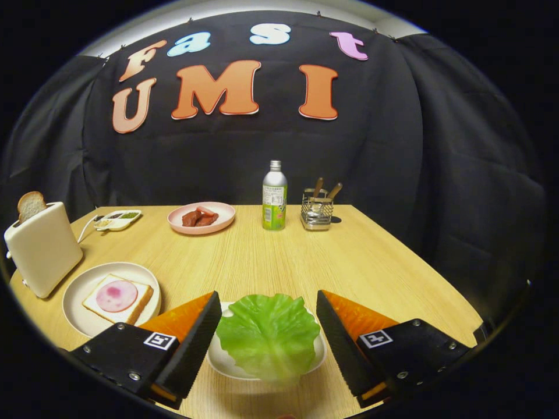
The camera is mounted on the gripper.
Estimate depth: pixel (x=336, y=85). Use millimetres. Pixel (x=336, y=85) sits about 594 mm away.
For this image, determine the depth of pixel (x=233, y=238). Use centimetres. 46.9 cm.
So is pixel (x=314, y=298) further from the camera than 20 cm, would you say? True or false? true
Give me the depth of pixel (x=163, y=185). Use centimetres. Approximately 78.1 cm.
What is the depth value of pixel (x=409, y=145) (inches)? 24.9 in or so.
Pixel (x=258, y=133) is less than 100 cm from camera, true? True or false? true
